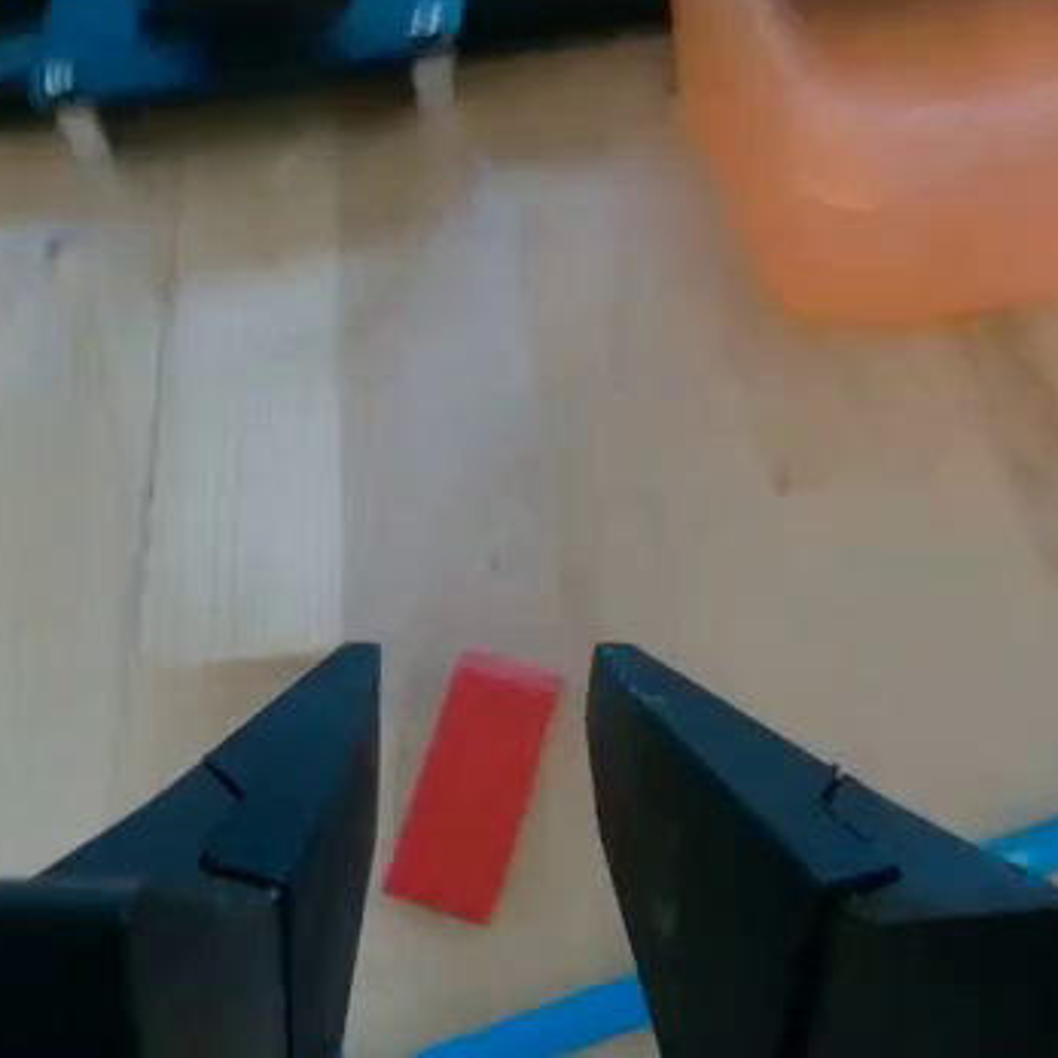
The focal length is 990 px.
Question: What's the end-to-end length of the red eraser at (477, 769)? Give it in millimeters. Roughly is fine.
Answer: 48

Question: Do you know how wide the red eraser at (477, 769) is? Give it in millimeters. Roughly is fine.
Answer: 20

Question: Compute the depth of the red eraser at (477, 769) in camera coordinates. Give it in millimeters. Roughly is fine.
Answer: 187

